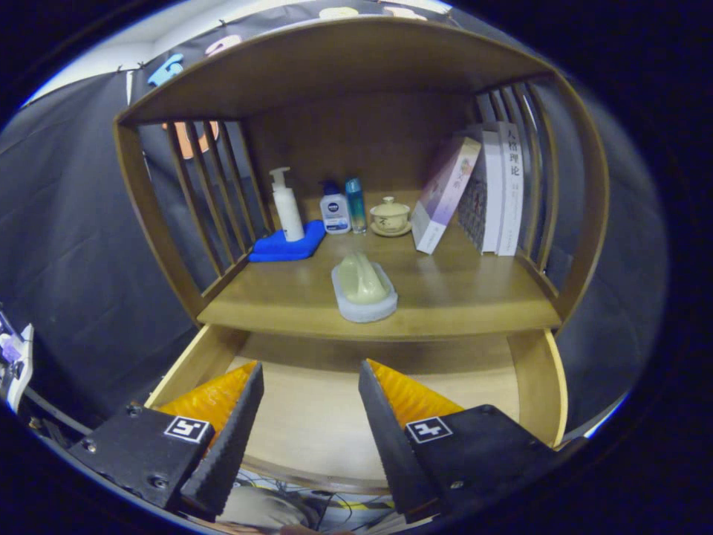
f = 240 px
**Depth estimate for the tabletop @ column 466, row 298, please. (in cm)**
Looks like 29.4 cm.

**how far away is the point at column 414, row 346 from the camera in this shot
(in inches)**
Depth: 14.4 in.

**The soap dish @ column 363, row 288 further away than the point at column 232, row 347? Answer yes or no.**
no

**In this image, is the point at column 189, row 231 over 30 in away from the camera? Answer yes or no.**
yes

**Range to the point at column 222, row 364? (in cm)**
The camera is 32.9 cm from the point at column 222, row 364.

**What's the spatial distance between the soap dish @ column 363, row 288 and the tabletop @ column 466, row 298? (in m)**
Best guess: 0.141 m.

